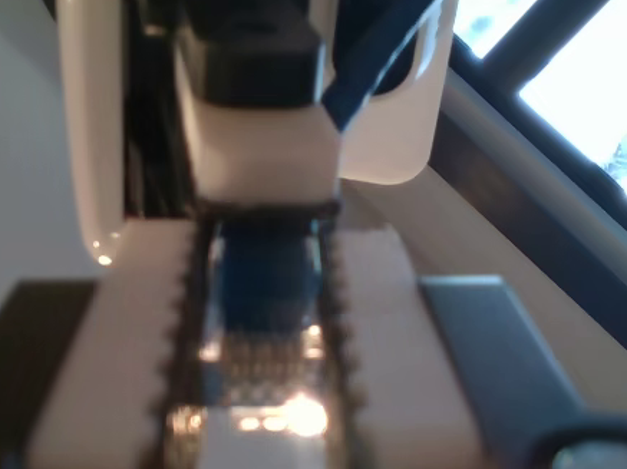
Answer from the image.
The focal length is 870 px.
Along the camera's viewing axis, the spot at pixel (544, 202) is 2.18 m out.
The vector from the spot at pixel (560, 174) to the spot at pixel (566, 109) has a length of 0.17 m.
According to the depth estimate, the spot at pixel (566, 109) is 2.29 m from the camera.
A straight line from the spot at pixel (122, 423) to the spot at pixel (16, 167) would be 1.52 m long.
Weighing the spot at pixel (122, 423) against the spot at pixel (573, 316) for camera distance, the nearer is the spot at pixel (122, 423).
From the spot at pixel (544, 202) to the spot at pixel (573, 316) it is 0.31 m.
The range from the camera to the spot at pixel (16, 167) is 1.51 m.
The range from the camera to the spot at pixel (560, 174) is 2.28 m.
